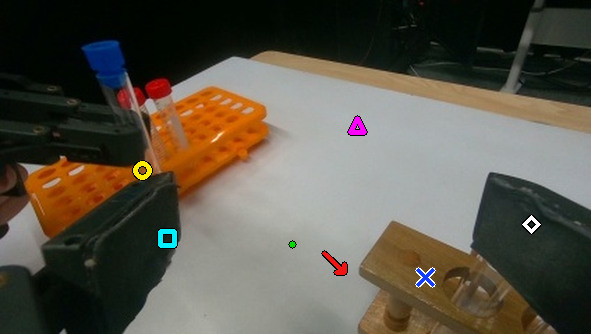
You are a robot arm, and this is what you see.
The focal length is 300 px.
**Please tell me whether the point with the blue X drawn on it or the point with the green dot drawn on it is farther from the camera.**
the point with the green dot drawn on it

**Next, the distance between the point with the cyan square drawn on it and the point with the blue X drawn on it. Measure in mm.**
approx. 114 millimeters

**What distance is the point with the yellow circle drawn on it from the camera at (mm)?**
approx. 190 millimeters

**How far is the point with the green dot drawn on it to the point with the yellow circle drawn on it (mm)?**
approx. 136 millimeters

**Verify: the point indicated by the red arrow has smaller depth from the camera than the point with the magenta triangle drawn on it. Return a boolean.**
true

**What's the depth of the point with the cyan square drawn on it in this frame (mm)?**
approx. 78 millimeters

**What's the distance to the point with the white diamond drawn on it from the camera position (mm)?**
approx. 68 millimeters

